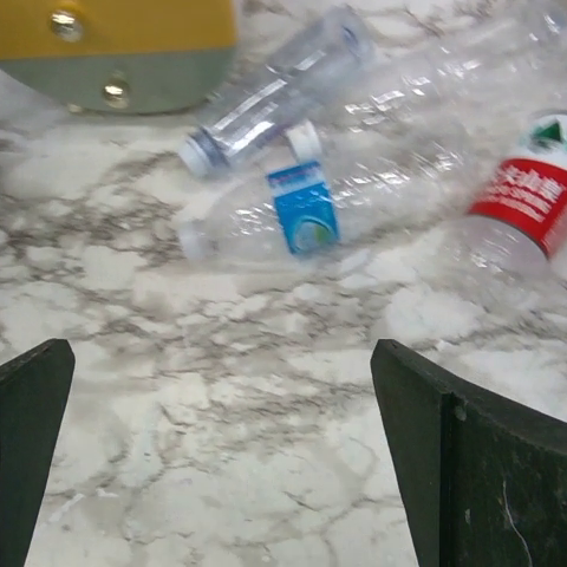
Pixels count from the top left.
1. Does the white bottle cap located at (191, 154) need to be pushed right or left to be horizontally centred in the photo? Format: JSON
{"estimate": "right"}
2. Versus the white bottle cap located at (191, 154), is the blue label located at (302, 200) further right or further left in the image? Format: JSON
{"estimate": "right"}
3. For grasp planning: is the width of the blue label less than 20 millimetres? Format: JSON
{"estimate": false}
